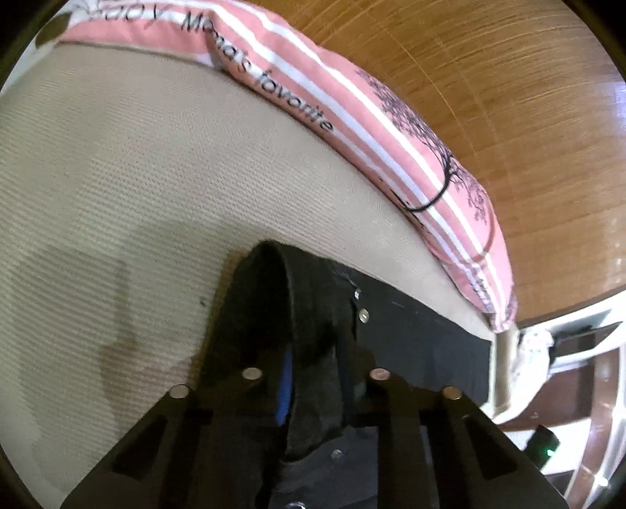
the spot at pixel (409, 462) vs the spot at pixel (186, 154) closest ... The spot at pixel (409, 462)
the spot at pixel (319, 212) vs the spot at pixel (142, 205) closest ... The spot at pixel (142, 205)
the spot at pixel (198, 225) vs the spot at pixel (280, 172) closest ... The spot at pixel (198, 225)
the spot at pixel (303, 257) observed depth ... 12.8 cm
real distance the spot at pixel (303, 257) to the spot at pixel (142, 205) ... 9.0 cm
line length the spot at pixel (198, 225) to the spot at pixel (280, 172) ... 7.0 cm
